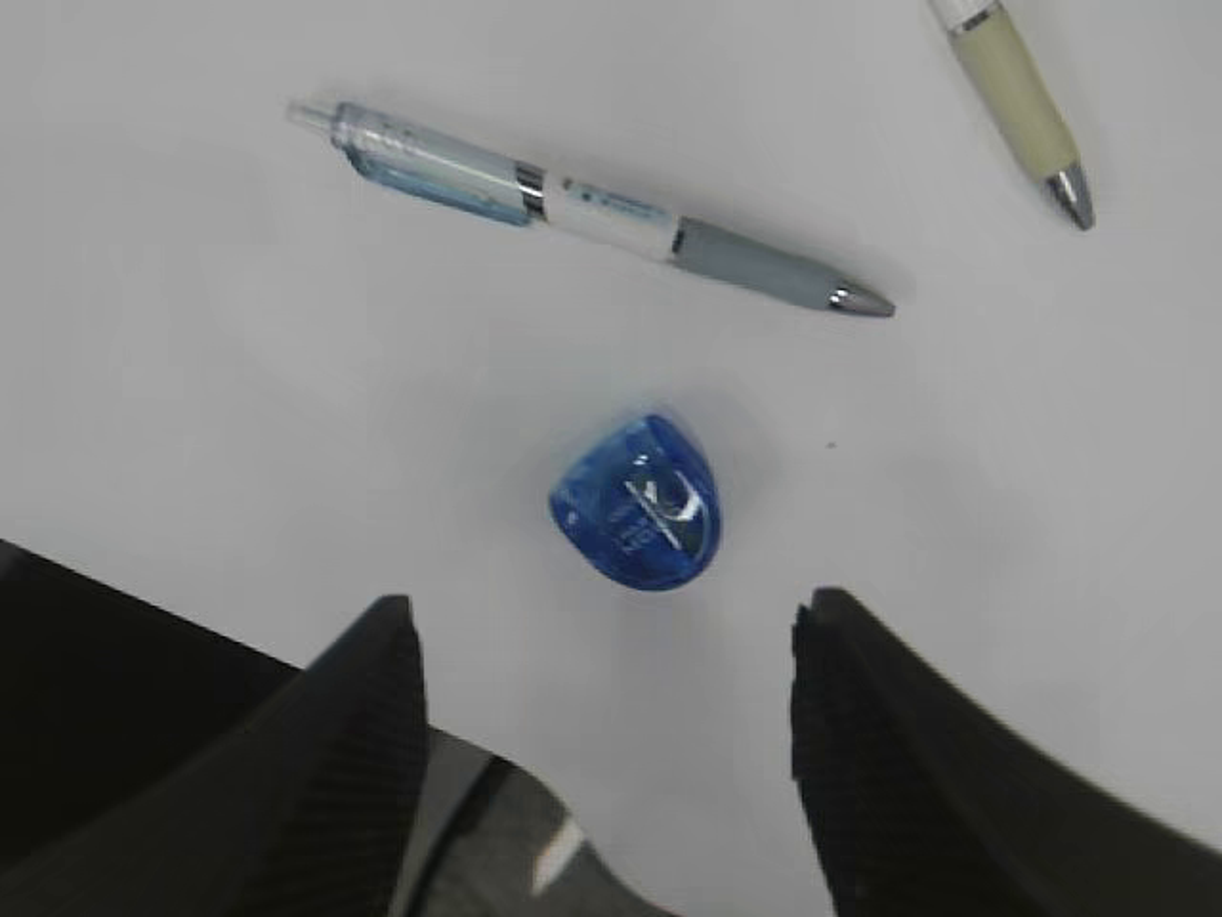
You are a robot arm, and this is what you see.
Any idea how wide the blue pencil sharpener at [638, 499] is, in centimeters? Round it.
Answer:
approximately 4 cm
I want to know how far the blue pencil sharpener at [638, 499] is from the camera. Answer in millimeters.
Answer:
approximately 230 mm
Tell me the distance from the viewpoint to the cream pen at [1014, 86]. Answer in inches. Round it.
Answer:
approximately 8 in
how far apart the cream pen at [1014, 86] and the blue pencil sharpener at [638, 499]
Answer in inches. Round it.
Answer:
approximately 5 in
